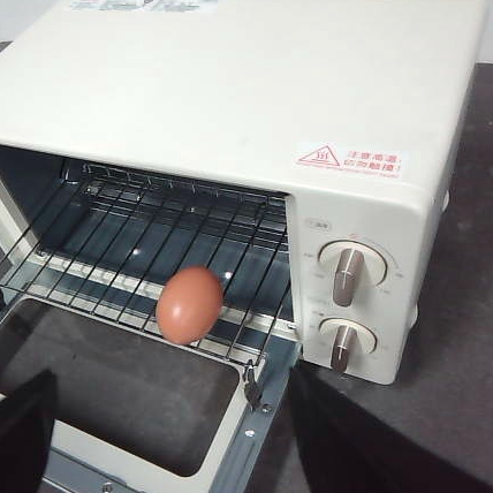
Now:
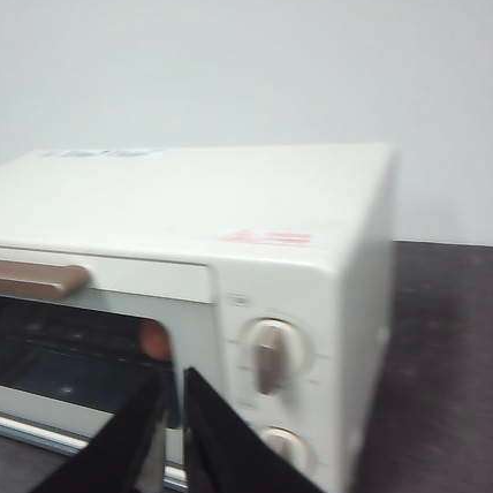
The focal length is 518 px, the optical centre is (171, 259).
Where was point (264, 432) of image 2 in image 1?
[331, 321]
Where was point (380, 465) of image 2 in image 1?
[428, 322]
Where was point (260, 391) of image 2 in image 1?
[336, 301]
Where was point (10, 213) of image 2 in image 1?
[69, 108]
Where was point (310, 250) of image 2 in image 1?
[400, 182]
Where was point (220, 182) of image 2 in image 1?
[292, 61]
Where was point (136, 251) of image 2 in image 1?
[215, 174]
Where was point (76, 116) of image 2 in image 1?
out of view
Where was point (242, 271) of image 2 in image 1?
[327, 202]
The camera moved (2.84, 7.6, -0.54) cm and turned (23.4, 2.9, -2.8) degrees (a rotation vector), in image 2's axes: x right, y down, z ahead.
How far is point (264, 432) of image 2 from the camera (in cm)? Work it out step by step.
In image 1: (331, 321)
Lens distortion: small
Corrected for the turn = (331, 321) rotated by (-23.4, -2.9, 2.8) degrees = (315, 567)
Parallax in y = 567 - 432 = 135 px
Pixels from centre = 567 - 259 = 308 px
Depth = (focal length · move down - pixels from centre · move ahead) / parallax = (518 · 7.6 - 308 · (-0.54)) / 135 = (3936.8 - (-166.32)) / 135 = 4103.12 / 135 = 30.4 cm
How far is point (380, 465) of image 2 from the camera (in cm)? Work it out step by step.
In image 1: (428, 322)
Lens distortion: small
Corrected for the turn = (428, 322) rotated by (-23.4, -2.9, 2.8) degrees = (423, 572)
Parallax in y = 572 - 465 = 107 px
Pixels from centre = 572 - 259 = 313 px
Depth = (focal length · move down - pixels from centre · move ahead) / parallax = (518 · 7.6 - 313 · (-0.54)) / 107 = (3936.8 - (-169.02)) / 107 = 4105.82 / 107 = 38.4 cm
